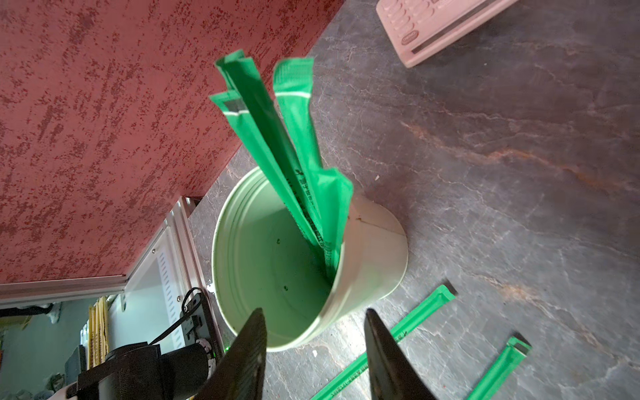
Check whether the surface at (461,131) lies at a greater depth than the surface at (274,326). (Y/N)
Y
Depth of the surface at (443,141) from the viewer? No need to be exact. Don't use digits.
twenty-four centimetres
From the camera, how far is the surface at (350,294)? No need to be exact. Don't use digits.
twelve centimetres
